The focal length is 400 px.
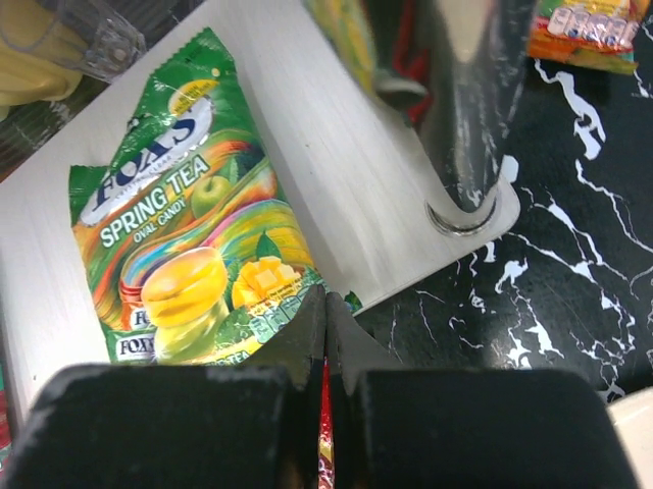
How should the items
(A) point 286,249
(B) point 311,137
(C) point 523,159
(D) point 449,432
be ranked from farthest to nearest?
(C) point 523,159, (B) point 311,137, (A) point 286,249, (D) point 449,432

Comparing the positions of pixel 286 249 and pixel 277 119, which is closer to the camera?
pixel 286 249

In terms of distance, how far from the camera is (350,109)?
0.633 feet

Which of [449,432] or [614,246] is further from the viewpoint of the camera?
[614,246]

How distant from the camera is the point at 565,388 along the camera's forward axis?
33 millimetres

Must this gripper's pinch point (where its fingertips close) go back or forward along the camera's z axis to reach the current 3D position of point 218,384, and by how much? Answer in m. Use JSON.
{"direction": "back", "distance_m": 0.115}

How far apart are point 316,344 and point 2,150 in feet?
1.43

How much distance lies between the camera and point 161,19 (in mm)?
322

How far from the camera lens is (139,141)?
8.15 inches

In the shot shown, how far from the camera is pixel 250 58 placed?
21.5 centimetres

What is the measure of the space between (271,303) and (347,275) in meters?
0.04

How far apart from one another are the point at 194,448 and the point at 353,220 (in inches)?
6.35

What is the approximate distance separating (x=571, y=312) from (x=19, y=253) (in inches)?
13.53

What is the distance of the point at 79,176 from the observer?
23.6cm

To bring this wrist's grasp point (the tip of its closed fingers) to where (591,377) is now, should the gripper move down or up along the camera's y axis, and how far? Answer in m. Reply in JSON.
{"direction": "down", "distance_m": 0.048}

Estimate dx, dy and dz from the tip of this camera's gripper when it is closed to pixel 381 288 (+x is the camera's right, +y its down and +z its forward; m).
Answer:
(0.025, -0.001, 0.031)

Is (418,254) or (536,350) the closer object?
(418,254)

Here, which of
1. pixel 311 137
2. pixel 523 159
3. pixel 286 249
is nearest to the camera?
pixel 286 249

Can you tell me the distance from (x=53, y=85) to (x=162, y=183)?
20.0 cm

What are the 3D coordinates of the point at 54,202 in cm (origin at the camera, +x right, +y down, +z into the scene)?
(-18.1, -3.1, 25.9)

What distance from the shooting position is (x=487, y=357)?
0.733ft

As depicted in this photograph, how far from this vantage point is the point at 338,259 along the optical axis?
0.19 meters

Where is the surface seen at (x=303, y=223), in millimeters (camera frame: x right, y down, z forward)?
(-13, -12, 196)

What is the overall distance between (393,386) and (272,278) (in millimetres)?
135

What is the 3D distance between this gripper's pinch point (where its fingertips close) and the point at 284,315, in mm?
24

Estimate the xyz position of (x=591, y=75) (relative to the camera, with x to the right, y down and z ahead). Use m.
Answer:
(0.143, -0.095, 0.216)

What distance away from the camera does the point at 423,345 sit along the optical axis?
0.23 meters
